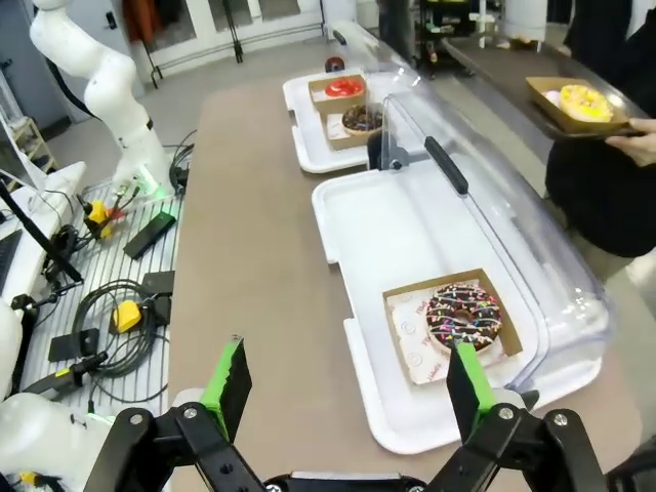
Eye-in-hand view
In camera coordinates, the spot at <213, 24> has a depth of 349 cm.
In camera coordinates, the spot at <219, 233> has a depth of 64 cm.
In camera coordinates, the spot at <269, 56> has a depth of 356 cm.
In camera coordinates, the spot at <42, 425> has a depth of 33 cm.
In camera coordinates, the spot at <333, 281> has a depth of 54 cm.
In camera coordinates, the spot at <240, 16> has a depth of 352 cm.
